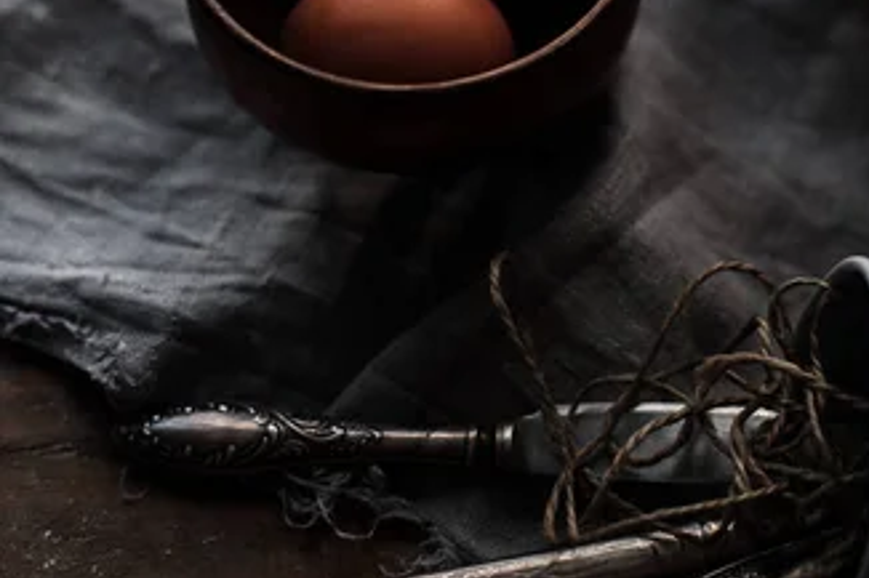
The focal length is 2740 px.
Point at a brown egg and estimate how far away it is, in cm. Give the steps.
Pixel: (398, 25)
Edges: (286, 22), (510, 33)
Size in pixels = √((510 - 286)² + (33 - 22)²) = 224 px
Physical size ≈ 5.5 cm
Depth = focal length · physical size / size in pixels = 2740 · 5.5 / 224 = 67.3 cm
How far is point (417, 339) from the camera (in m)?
0.687
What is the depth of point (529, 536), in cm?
66.4
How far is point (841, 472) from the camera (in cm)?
62.5
